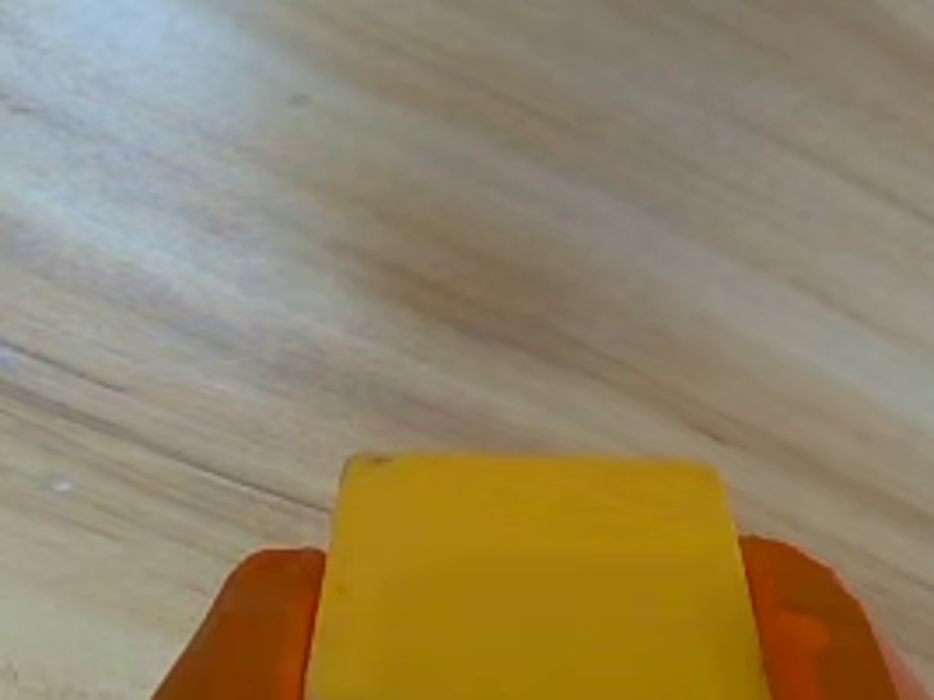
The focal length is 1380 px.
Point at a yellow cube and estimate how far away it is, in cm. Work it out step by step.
Pixel: (540, 687)
Edges: (306, 694), (767, 694)
Span in pixels = 767 - 306 = 461 px
True span ≈ 4.0 cm
Distance = focal length × true span / span in pixels = 1380 × 4.0 / 461 = 12.0 cm
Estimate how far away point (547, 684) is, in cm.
12.1
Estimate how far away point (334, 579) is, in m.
0.132
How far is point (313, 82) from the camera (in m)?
0.191
